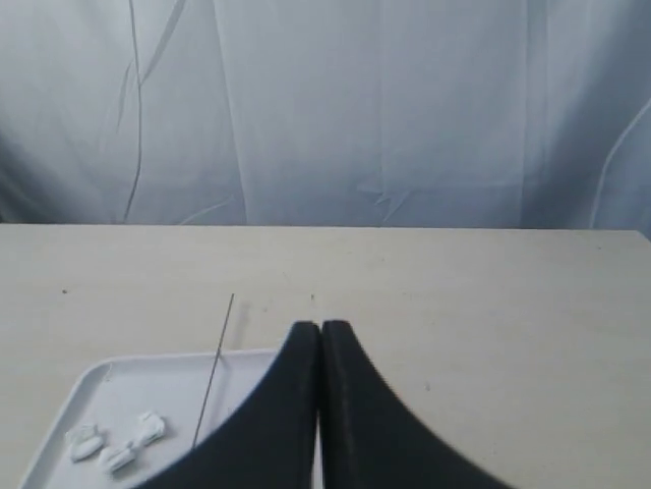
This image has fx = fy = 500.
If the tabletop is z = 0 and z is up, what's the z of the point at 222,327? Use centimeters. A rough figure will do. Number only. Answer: 0
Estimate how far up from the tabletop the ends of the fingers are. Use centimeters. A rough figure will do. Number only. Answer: 27
